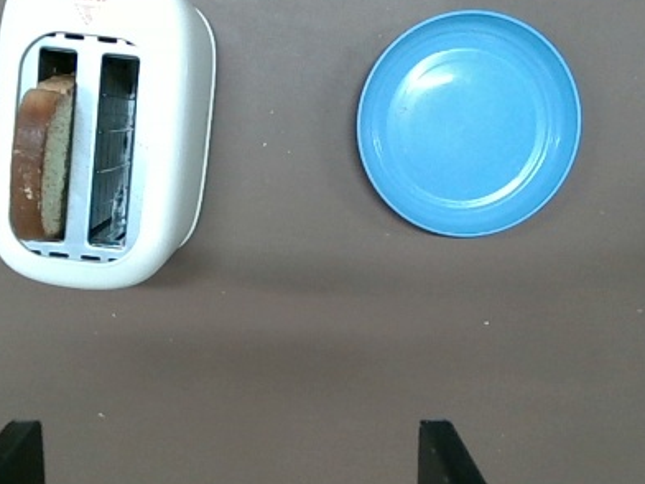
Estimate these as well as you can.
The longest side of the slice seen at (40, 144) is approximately 10.1cm.
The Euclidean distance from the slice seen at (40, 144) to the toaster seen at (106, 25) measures 9.0cm.
